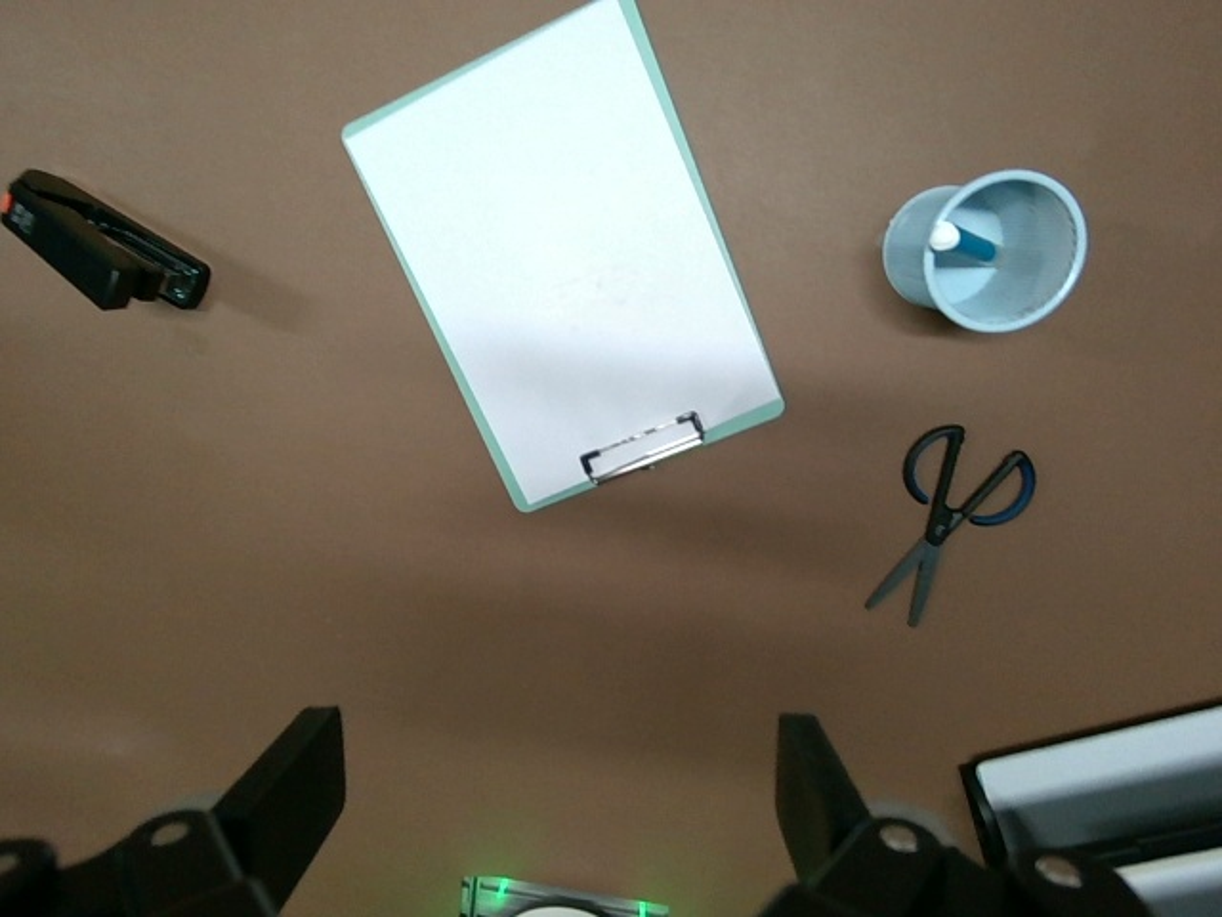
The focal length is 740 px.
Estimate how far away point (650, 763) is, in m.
0.642
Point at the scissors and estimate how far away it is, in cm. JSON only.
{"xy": [949, 511], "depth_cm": 55.7}
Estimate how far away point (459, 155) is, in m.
0.517
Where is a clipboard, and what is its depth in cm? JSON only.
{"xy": [566, 260], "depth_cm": 53.1}
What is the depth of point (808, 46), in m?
0.484
